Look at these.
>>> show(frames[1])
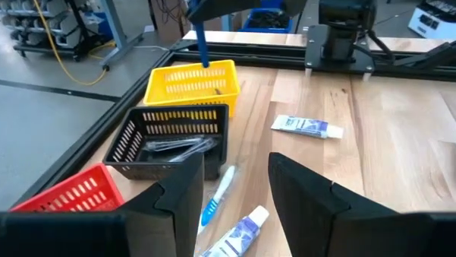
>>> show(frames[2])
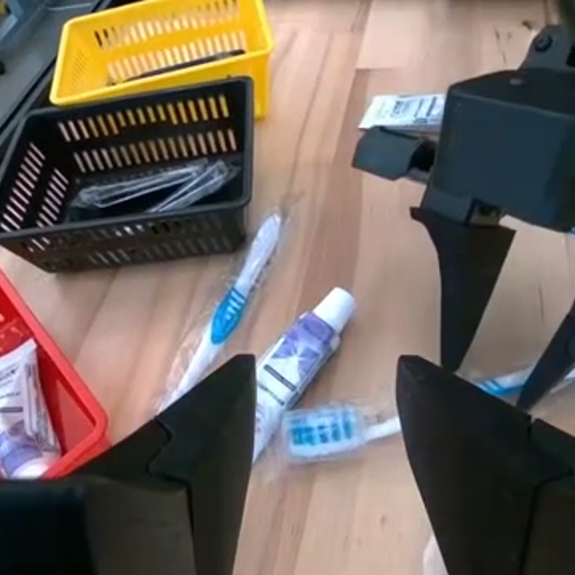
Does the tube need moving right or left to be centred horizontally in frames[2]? right
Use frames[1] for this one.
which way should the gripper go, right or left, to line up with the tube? right
